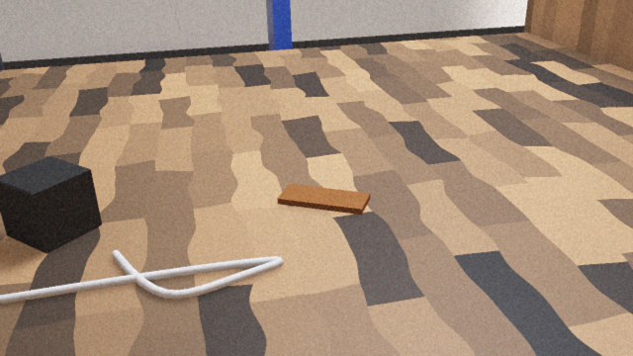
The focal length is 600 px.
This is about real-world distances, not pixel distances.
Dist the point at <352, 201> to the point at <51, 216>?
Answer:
~26.4 cm
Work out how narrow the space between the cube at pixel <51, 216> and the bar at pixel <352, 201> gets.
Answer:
~16.2 cm
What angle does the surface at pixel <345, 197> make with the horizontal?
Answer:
~0°
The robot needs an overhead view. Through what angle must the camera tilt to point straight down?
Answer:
~65°
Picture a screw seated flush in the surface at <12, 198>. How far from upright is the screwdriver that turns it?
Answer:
~90°
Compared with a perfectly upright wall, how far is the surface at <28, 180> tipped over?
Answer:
~90°
